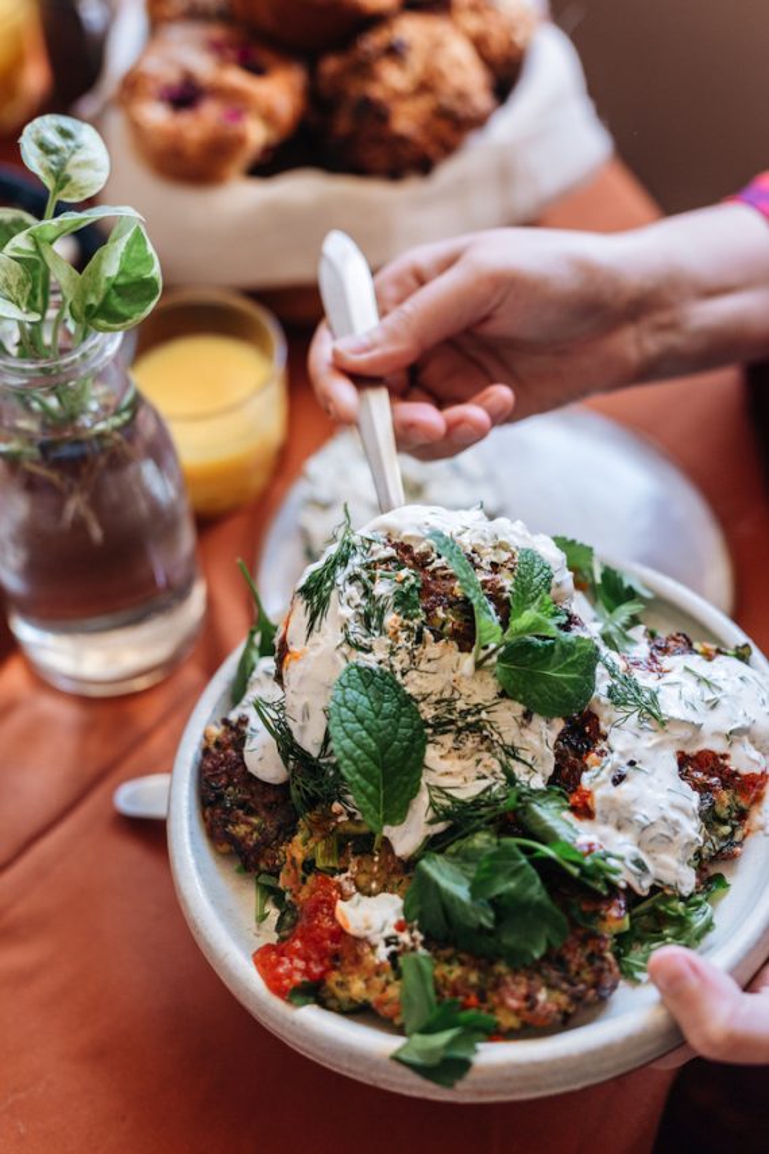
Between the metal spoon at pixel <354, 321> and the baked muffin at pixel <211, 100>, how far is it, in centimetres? 17 cm.
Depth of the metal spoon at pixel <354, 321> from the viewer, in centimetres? 72 cm.
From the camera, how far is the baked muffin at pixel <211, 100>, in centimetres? 83 cm.
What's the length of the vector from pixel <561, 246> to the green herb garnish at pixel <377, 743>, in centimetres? 26 cm.
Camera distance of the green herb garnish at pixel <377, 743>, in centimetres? 57 cm.
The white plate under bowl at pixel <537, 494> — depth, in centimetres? 80 cm.
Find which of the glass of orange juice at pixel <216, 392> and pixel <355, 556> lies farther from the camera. The glass of orange juice at pixel <216, 392>.
